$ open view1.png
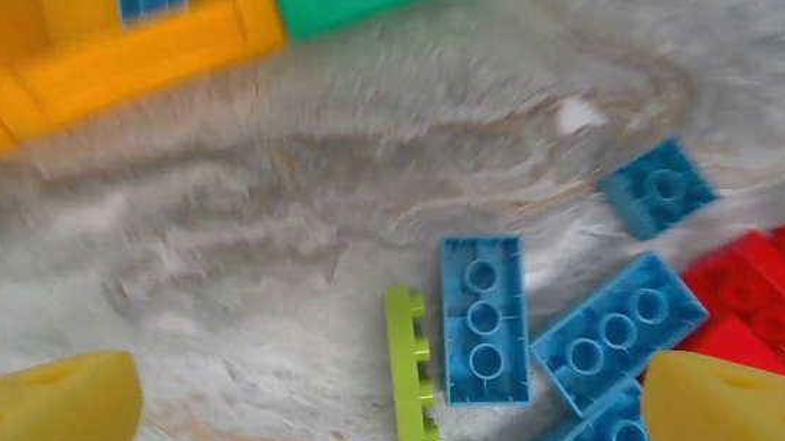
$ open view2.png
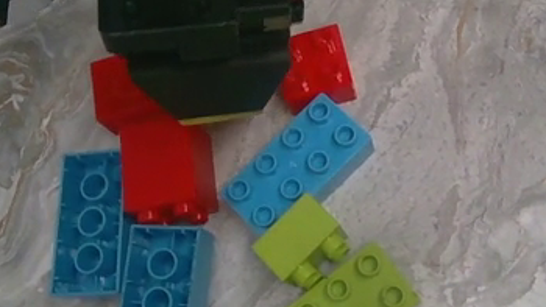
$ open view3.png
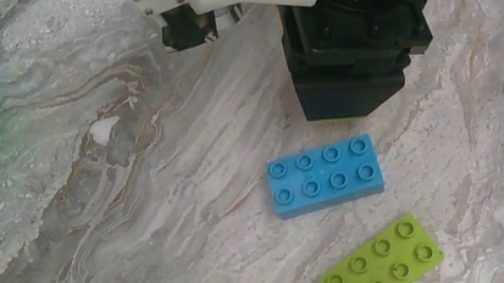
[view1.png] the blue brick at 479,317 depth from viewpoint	221 mm
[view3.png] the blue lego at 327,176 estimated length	64 mm
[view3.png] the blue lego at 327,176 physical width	34 mm
